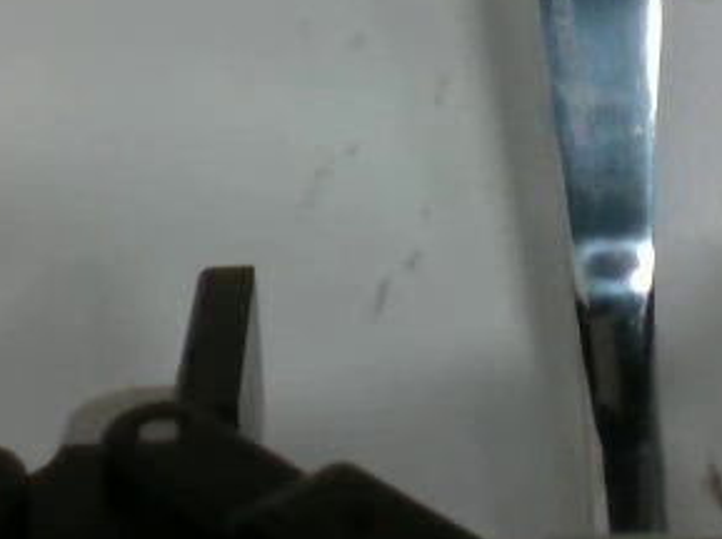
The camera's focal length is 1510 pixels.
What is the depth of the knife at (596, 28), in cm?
21.9
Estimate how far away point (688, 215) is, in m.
0.230
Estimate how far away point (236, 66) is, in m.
0.239
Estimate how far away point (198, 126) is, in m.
0.239
